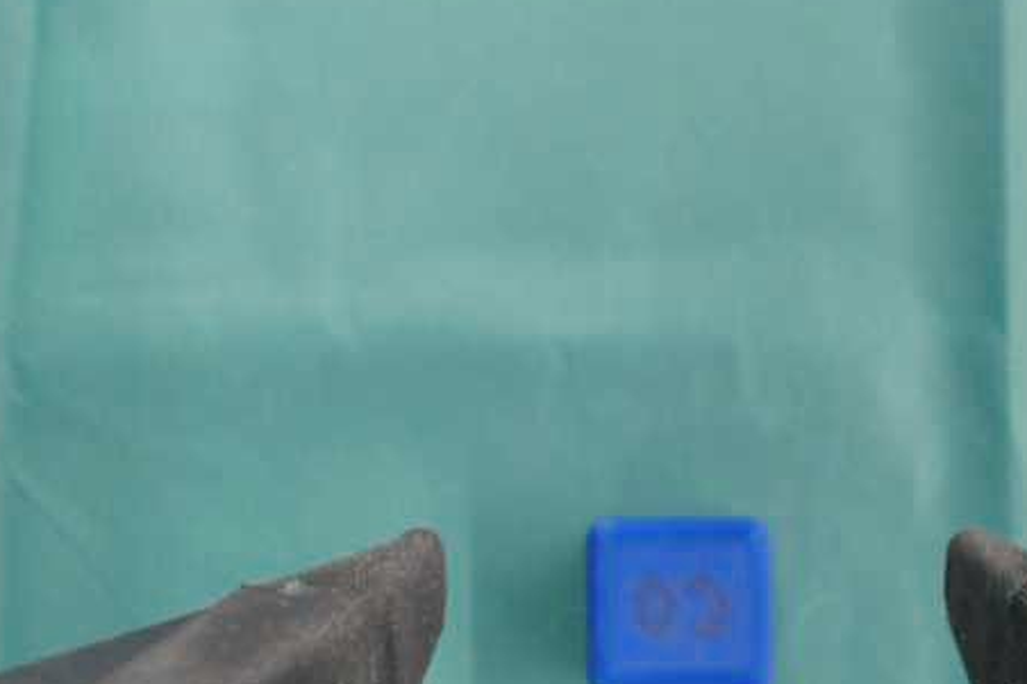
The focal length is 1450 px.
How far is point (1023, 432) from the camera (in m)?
0.35
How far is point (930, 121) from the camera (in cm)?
35.9
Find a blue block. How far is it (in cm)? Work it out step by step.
Pixel: (680, 605)
Opposite edges: (587, 607), (773, 607)
Size in the image = 773 − 587 = 186 px
Real size ≈ 4.0 cm
Depth = focal length × real size / size in the image = 1450 × 4.0 / 186 = 31.2 cm
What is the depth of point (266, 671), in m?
0.11
